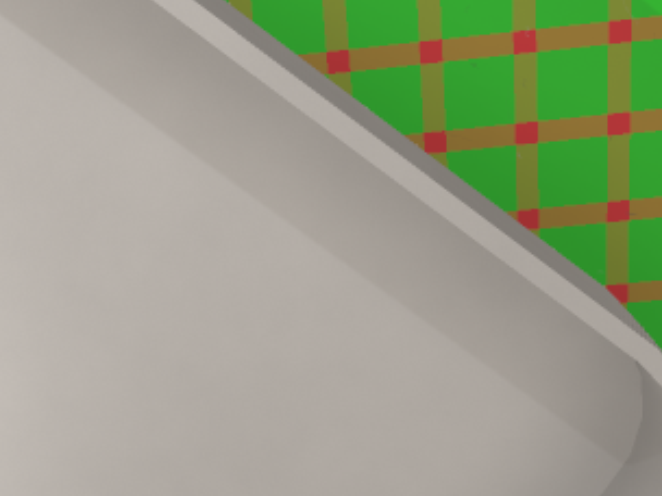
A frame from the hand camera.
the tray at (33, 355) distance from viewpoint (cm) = 33.2
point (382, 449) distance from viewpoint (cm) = 34.8
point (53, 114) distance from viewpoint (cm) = 31.1
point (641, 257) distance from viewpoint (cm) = 33.7
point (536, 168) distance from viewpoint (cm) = 32.7
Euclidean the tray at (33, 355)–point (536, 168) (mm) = 153
